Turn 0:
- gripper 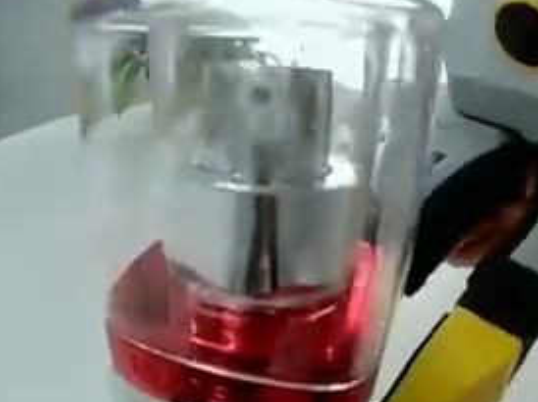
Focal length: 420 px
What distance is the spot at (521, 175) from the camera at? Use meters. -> approximately 0.142 m
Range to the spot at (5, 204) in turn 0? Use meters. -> approximately 0.454 m
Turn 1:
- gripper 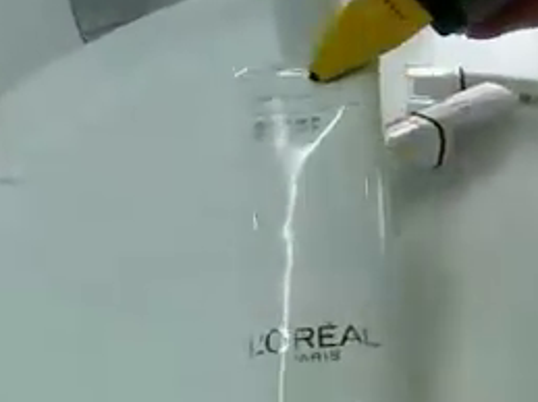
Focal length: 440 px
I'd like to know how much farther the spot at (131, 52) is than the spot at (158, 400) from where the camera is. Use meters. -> approximately 0.540 m
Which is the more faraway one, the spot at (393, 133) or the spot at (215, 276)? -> the spot at (393, 133)
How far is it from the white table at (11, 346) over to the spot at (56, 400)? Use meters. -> approximately 0.058 m
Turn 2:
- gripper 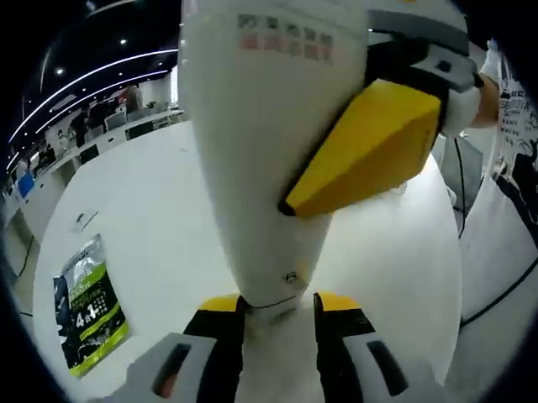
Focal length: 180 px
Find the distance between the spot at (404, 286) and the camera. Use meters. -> approximately 0.123 m
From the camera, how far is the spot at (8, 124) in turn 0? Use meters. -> approximately 2.232 m
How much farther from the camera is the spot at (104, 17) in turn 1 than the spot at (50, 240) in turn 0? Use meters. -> 2.559 m
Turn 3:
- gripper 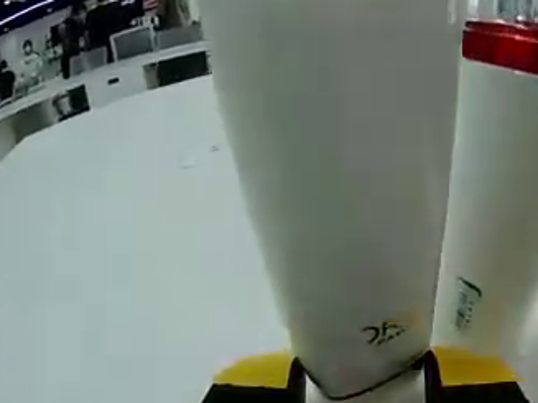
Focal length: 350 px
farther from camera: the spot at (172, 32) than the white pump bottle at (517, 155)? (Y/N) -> Y
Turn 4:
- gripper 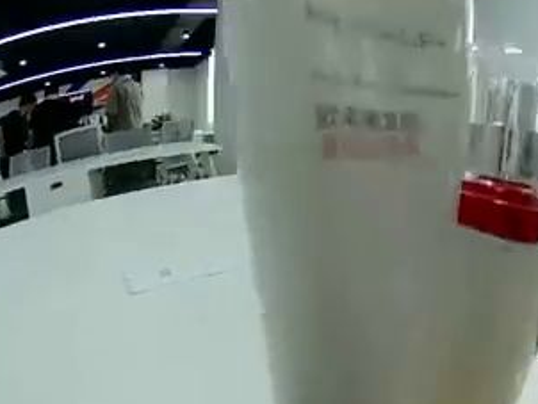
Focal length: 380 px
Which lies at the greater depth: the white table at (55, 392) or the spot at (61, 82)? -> the spot at (61, 82)
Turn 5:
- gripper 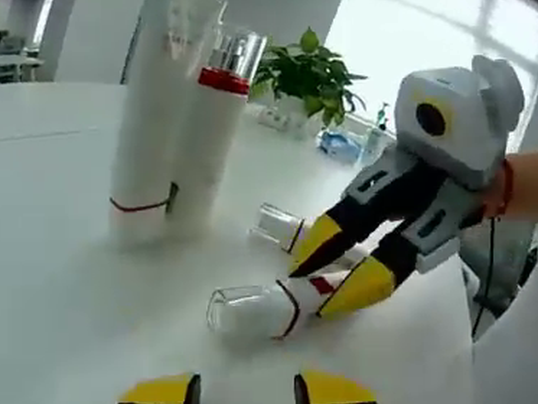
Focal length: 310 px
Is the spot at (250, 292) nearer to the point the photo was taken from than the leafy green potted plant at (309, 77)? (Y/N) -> Y
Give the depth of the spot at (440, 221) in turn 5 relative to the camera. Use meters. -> approximately 0.177 m
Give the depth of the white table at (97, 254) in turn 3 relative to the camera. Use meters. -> approximately 0.245 m
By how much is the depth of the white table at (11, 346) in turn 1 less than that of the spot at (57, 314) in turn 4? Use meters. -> 0.101 m
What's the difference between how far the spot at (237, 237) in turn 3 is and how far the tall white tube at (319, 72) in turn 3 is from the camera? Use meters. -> approximately 0.183 m
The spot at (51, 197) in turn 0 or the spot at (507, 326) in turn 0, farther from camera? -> the spot at (51, 197) in turn 0
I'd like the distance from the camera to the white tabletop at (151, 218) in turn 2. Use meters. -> approximately 0.181 m
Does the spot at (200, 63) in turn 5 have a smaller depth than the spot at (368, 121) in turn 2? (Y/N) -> N
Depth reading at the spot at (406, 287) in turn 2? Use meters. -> approximately 0.122 m
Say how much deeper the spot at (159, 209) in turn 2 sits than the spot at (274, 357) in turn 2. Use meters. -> approximately 0.110 m
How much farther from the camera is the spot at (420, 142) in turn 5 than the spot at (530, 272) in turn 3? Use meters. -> 0.097 m
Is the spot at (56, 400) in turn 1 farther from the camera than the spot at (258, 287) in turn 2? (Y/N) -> Y
